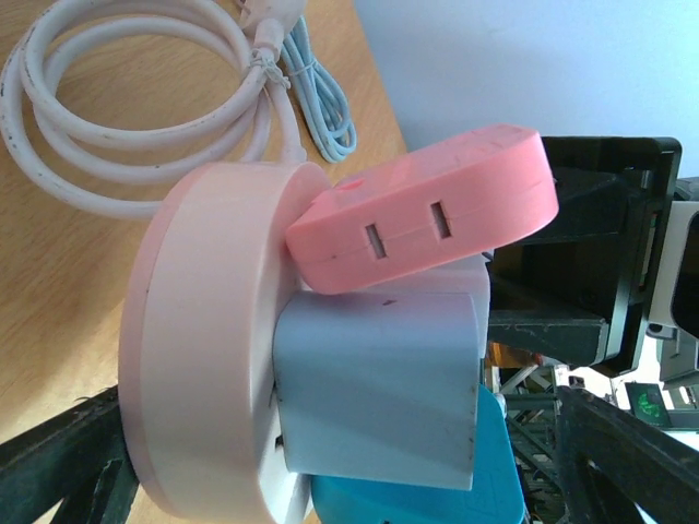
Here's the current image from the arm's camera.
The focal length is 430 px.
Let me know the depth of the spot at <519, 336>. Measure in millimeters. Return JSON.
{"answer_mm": 163}
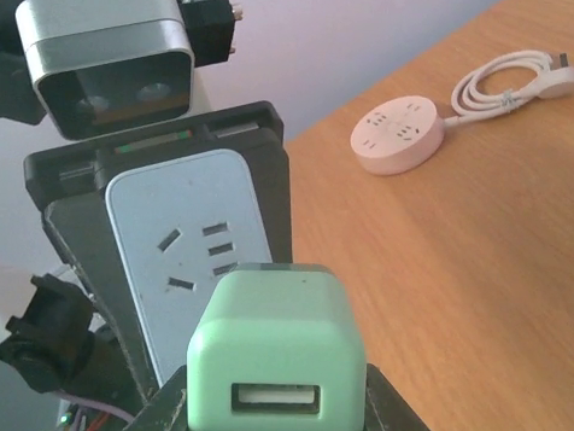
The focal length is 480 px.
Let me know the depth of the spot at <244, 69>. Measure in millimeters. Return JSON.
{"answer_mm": 675}
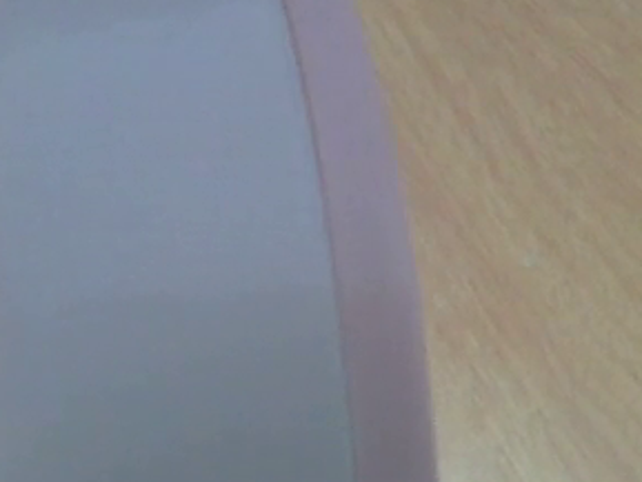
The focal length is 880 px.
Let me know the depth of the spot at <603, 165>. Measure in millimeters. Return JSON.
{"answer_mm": 333}
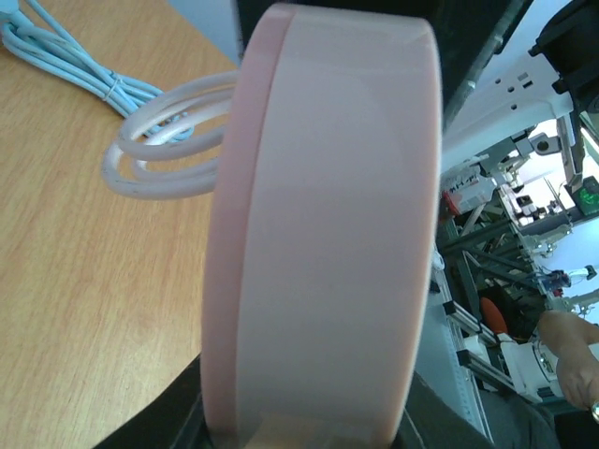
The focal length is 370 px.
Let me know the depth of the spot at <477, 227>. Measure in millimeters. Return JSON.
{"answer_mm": 3897}
